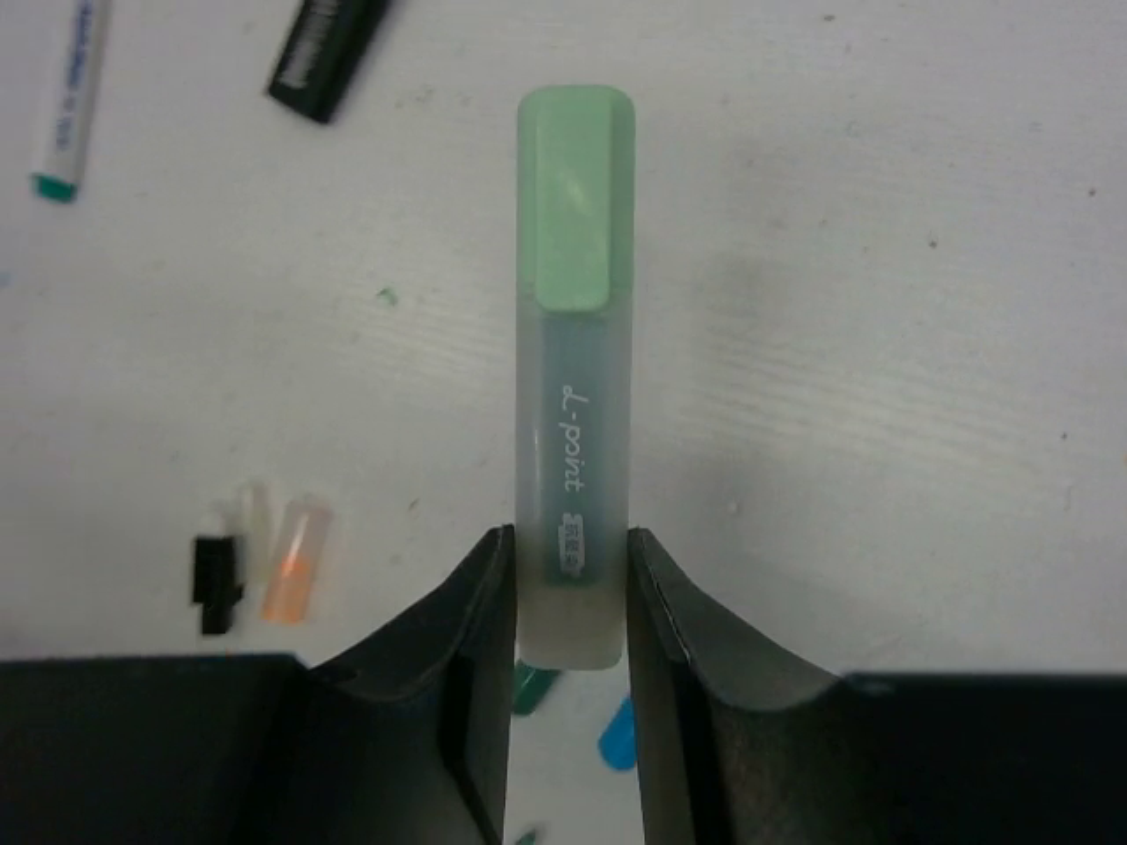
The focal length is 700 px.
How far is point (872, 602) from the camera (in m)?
0.19
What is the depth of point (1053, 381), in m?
0.19
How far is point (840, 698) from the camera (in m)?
0.04
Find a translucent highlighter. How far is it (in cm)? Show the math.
Pixel: (576, 127)
Opposite edges: (572, 668), (576, 87)
Size in pixels = √((576 - 572)² + (668 - 87)²) = 581 px
True size ≈ 11.2 cm
Depth = focal length × true size / size in pixels = 700 × 11.2 / 581 = 13.5 cm
